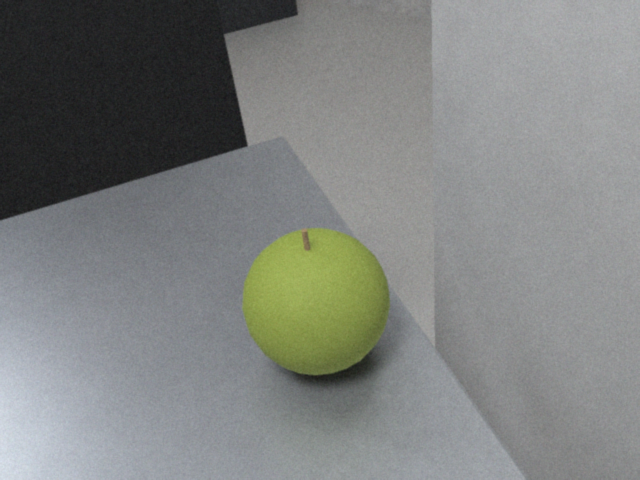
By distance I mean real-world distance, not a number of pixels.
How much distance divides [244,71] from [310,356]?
7.714 feet

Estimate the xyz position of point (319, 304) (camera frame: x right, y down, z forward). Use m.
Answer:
(0.000, 0.026, 0.265)

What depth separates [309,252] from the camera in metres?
0.28

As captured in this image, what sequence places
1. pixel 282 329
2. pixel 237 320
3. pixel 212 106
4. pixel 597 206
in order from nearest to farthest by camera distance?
pixel 282 329 < pixel 237 320 < pixel 597 206 < pixel 212 106

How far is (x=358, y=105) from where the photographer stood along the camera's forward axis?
219.9cm

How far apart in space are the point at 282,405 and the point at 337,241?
77 mm

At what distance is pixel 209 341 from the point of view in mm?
327

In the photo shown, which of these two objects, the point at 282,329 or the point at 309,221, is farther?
the point at 309,221

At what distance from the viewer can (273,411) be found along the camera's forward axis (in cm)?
29.0

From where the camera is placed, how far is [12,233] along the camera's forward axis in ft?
1.37

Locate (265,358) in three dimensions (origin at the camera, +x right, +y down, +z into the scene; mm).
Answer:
(-26, 56, 314)

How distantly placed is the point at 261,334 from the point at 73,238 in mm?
185

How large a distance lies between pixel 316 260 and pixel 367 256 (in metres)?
0.03

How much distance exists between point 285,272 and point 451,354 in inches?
16.75

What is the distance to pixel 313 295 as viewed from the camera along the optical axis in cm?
26.5

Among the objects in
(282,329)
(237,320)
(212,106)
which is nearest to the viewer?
(282,329)

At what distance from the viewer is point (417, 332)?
12.42 inches

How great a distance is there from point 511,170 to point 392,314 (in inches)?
6.54

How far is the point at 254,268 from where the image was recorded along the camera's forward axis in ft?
0.94

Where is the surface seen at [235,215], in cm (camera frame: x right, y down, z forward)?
(-5.1, -1.5, 40.5)

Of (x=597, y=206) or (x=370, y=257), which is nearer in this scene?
(x=370, y=257)

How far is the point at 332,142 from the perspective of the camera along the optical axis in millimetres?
2039

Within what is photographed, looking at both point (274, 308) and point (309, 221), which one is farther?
point (309, 221)
